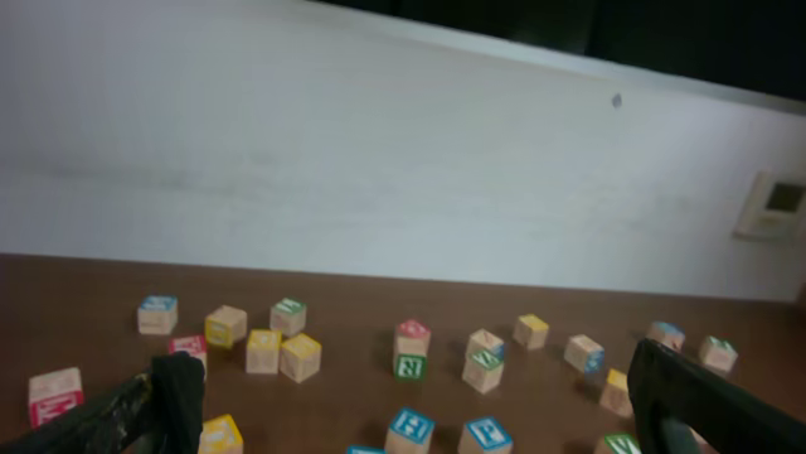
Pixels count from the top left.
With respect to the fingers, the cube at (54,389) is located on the left.
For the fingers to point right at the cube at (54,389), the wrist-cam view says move down.
